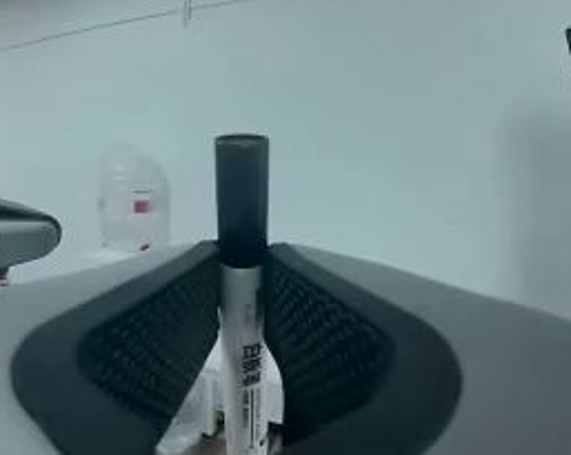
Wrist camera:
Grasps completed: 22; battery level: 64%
Q1. Any idea how far the marker at pixel (241, 305) is from the surface at (521, 185)? Tell me briefly.
A1. About 1.43 metres apart.

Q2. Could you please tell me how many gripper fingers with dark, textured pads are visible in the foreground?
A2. Two

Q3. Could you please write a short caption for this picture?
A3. Robot gripper with an upright whiteboard marker

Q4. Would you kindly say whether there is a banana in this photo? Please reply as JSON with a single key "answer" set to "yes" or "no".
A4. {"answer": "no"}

Q5. How far from the surface at (125, 54) is the surface at (543, 105)? Tell me briefly.
A5. Around 2.05 metres.

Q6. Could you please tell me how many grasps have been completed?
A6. 22 grasps

